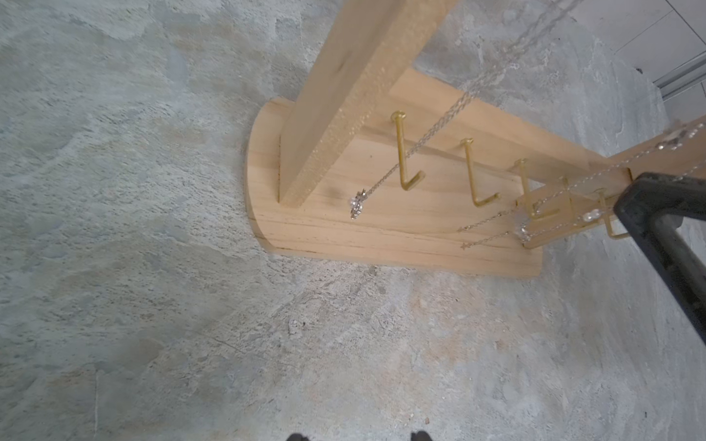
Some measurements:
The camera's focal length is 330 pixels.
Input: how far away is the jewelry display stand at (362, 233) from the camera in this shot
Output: ~206 millimetres
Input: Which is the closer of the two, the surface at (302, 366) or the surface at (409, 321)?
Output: the surface at (302, 366)
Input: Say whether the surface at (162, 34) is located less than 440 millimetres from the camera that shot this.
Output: yes
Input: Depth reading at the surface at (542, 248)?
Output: ~300 millimetres
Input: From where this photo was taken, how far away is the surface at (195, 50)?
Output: ~194 millimetres
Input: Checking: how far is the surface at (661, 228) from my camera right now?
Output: ~128 millimetres
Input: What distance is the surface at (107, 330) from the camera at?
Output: ~135 millimetres
